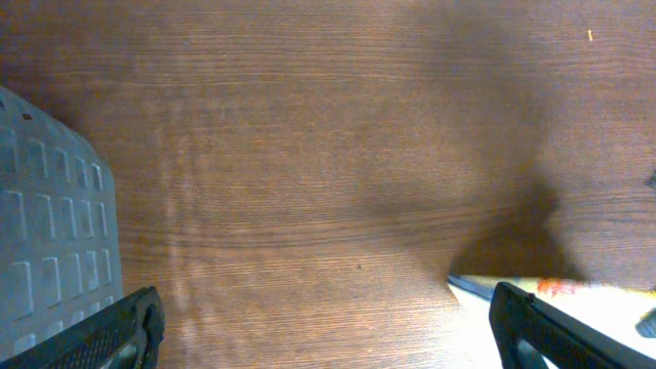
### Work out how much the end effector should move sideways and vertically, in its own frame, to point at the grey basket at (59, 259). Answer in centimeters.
17.4 cm to the left and 6.5 cm down

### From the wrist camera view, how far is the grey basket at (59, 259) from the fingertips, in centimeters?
21.1 cm

